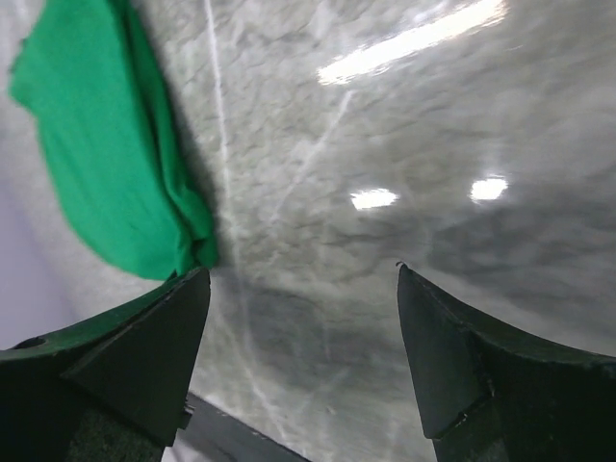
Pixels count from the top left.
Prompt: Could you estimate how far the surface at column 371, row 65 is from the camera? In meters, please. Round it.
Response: Approx. 0.14 meters.

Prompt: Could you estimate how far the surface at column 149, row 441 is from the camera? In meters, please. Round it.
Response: Approx. 0.10 meters.

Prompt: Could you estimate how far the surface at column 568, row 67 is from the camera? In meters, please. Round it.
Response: Approx. 0.10 meters.

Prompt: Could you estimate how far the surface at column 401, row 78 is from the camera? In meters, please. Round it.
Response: Approx. 0.13 meters.

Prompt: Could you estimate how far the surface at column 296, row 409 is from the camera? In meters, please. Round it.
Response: Approx. 0.29 meters.

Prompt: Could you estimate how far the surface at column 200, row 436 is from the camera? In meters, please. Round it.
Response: Approx. 0.49 meters.

